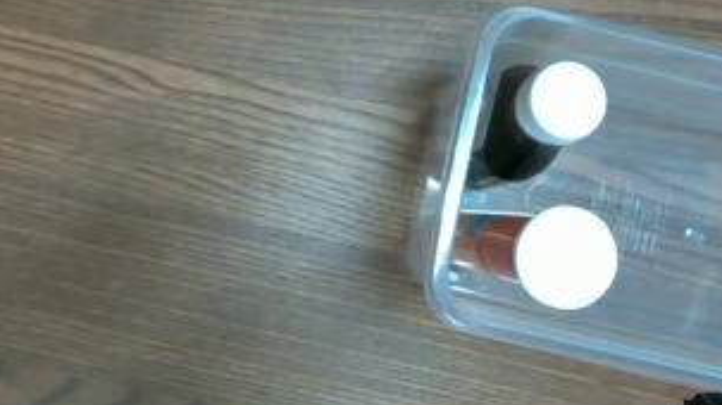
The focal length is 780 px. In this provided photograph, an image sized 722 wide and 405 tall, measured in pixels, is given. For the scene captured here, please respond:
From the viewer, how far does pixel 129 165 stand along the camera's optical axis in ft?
1.24

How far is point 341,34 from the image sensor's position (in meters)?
0.40

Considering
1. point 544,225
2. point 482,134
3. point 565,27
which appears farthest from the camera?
point 482,134

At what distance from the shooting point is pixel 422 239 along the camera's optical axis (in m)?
0.40

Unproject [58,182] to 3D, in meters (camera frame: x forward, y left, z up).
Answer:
(0.373, 0.150, 0.010)

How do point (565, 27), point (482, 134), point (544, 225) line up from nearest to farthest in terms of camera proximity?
point (544, 225)
point (565, 27)
point (482, 134)

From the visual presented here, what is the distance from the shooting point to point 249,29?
389 millimetres

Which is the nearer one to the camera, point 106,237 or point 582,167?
point 106,237

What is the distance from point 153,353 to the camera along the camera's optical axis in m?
0.38

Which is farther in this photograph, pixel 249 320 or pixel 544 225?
pixel 249 320

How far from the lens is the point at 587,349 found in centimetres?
31.3

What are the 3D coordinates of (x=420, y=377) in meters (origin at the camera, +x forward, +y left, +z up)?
(0.399, -0.029, -0.087)

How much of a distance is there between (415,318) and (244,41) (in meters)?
0.17

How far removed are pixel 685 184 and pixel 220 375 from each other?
0.859ft

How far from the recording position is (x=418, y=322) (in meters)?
0.40

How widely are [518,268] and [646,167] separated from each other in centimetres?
18.5

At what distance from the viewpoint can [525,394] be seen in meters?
0.41

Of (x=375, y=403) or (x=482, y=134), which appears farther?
(x=375, y=403)

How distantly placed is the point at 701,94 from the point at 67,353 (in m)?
0.32

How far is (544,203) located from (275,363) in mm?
160

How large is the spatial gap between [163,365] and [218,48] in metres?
0.16

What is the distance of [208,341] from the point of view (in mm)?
383

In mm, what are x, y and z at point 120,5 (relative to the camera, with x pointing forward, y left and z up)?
(380, 122, 100)
